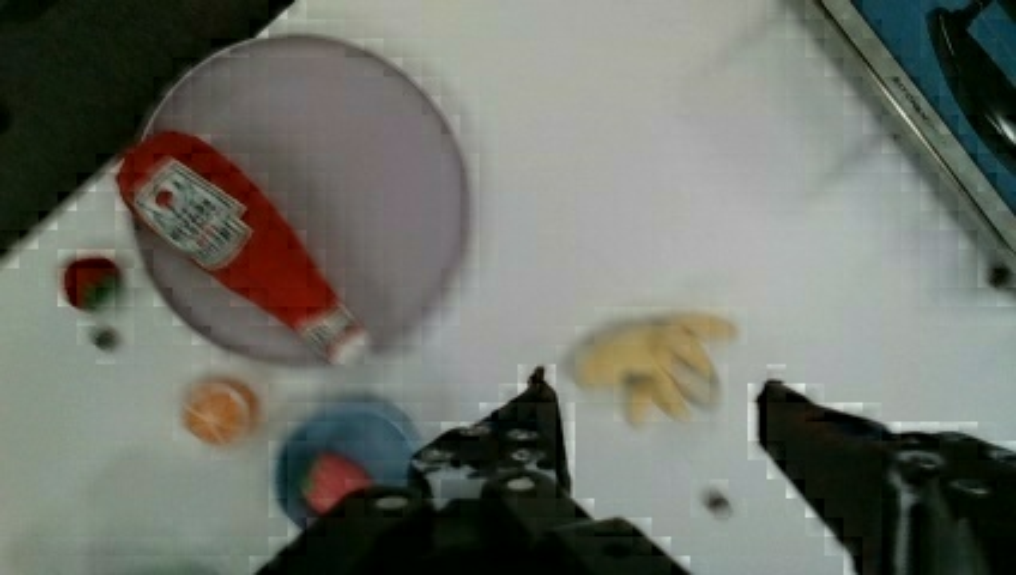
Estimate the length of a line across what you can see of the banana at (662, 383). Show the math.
True size ~ 8.0 cm
Endpoints: (647, 321), (671, 418)
Size in the image = sqrt((671 - 647)**2 + (418 - 321)**2) = 100 px
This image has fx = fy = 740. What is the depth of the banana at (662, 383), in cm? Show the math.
Distance = focal length * true size / size in the image = 740 * 8.0 / 100 = 59.2 cm
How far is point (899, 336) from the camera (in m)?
0.59
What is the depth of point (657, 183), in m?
0.59
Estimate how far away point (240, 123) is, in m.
0.58
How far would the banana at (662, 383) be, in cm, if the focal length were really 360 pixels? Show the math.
Distance = focal length * true size / size in the image = 360 * 8.0 / 100 = 28.8 cm
